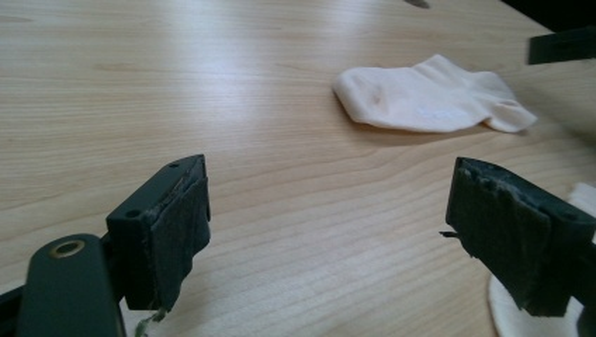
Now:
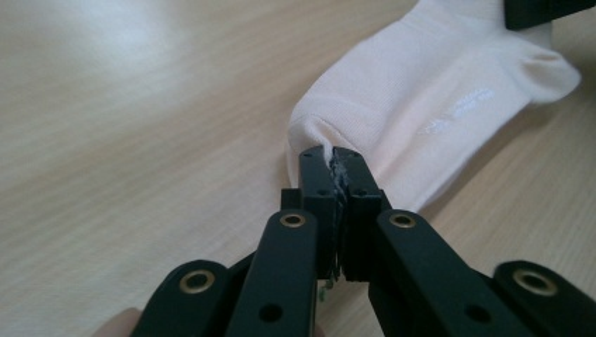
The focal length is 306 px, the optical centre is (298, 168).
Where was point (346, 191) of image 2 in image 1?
on the gripper
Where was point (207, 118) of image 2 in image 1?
[412, 241]
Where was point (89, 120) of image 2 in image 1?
[317, 216]
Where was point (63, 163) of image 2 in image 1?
[300, 254]
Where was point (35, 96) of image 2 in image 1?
[277, 182]
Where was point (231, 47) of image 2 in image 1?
[422, 172]
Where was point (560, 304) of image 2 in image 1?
on the gripper
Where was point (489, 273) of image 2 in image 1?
out of view
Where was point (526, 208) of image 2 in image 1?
out of view
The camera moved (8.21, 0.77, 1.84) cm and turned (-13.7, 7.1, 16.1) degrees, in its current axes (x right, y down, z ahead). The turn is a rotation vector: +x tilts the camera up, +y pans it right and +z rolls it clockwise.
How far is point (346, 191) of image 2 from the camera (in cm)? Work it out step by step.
Same point in image 1: it moves with the camera, so can't triangulate
Estimated depth ≈ 8.4 cm
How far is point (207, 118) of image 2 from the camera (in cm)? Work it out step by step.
Same point in image 1: (412, 241)
Lens distortion: small
Without the rotation = (412, 241) rotated by (13.7, -7.1, -16.1) degrees = (374, 139)
Parallax in x = 374 − 207 = 167 px
Pixels from centre = 374 − 298 = 76 px
Depth = (focal length × move right − pixels from centre × move ahead) ÷ parallax = (306 × 8.21 − 76 × 1.84) ÷ 167 = (2512.26 − 139.84) ÷ 167 = 2372.42 ÷ 167 = 14.2 cm
